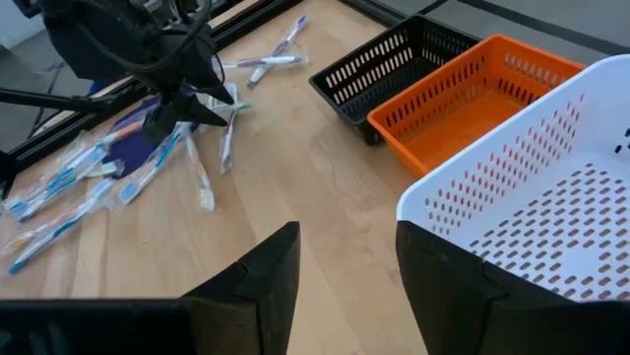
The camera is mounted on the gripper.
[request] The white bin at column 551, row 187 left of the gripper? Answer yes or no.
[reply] no
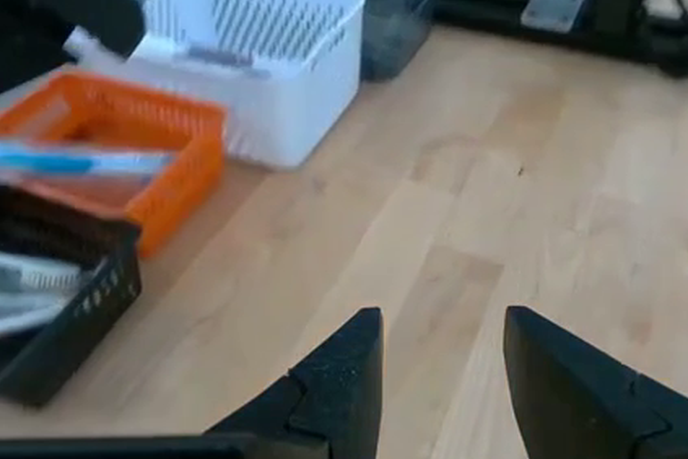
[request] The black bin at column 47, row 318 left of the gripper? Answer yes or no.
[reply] yes
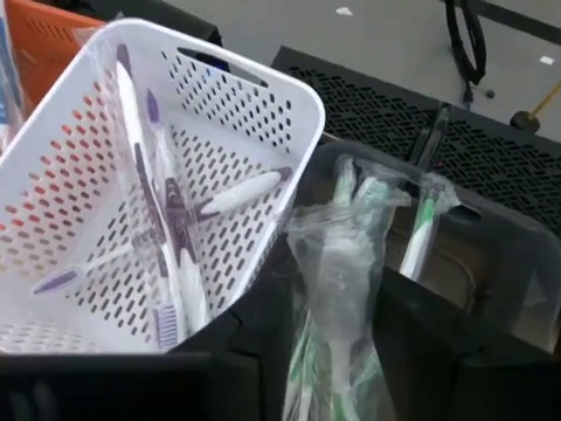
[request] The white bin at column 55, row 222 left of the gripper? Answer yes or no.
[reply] yes
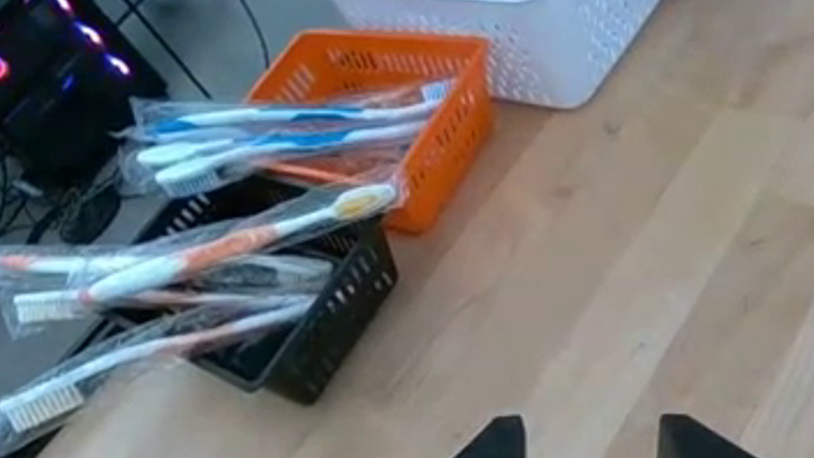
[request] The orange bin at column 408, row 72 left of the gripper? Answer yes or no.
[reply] yes
